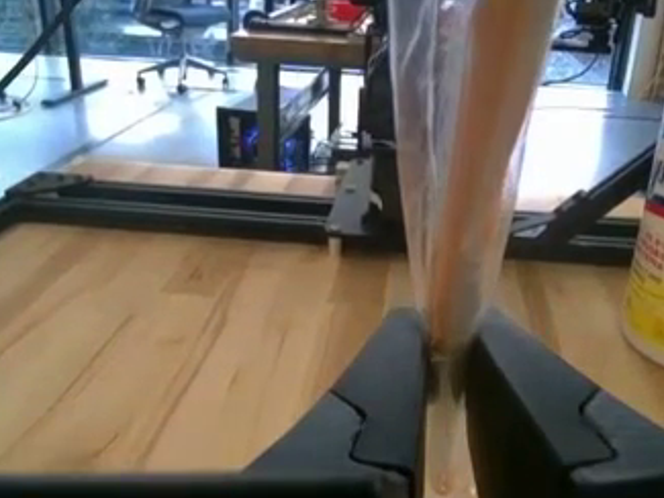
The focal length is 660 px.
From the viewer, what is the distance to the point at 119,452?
0.37 meters

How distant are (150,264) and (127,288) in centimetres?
4.2

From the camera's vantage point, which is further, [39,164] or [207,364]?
[39,164]

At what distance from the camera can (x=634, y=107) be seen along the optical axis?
12.220 feet

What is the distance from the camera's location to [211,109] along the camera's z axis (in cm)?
401.5

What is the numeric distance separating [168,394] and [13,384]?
0.316 ft

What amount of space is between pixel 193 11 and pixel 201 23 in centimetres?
8.7

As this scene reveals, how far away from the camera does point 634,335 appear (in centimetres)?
45.3

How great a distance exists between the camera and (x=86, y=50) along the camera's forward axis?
4.41 m

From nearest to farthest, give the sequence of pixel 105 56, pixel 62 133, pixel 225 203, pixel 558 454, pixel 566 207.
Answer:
pixel 558 454 → pixel 566 207 → pixel 225 203 → pixel 62 133 → pixel 105 56

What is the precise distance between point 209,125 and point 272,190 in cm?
309.9

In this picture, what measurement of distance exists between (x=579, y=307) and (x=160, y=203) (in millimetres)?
410

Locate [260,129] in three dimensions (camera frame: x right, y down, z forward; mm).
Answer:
(-196, -337, 1866)

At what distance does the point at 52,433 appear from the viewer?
38.4 cm

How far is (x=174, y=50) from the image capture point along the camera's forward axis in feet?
14.15

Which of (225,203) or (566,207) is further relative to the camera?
(225,203)

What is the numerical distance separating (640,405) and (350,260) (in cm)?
26.7

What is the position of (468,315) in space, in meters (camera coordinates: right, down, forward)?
(0.019, 0.009, 0.092)

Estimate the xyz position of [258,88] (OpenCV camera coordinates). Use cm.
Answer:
(-19.6, -43.6, 179.9)

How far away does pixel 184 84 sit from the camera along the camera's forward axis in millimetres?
4361

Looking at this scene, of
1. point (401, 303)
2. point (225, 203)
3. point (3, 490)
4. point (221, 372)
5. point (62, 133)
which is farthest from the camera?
point (62, 133)

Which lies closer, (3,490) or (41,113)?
(3,490)

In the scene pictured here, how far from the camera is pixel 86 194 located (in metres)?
0.68
